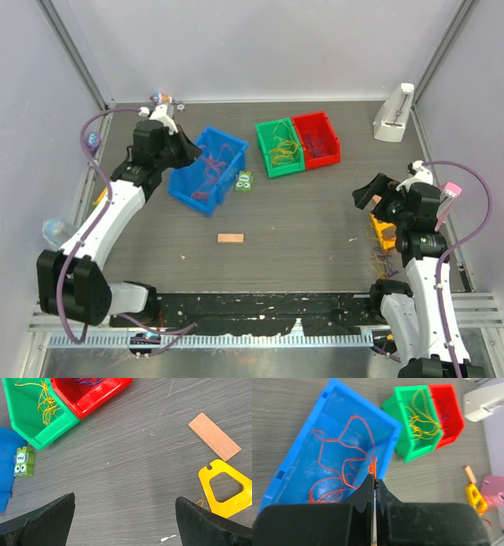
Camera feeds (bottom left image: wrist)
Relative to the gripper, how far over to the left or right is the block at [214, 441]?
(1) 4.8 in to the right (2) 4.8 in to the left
1
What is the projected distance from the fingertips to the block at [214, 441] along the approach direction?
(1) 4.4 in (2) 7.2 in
1
